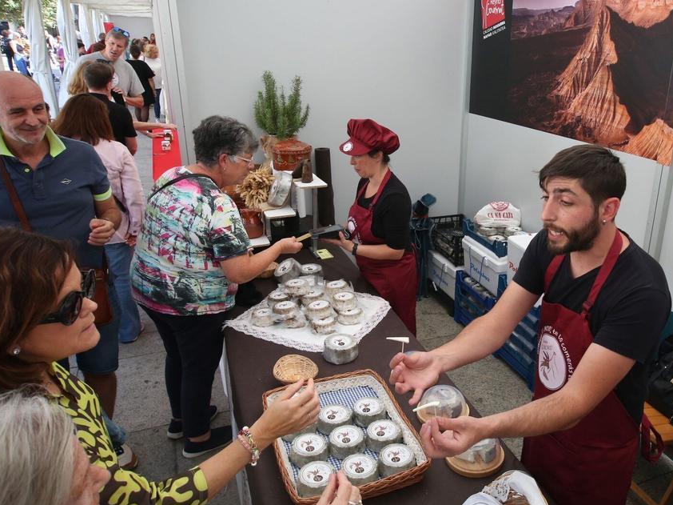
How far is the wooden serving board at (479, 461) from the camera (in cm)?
167.7
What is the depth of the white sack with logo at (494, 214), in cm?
434.8
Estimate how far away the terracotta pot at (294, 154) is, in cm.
408.2
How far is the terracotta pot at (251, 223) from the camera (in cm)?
355.1
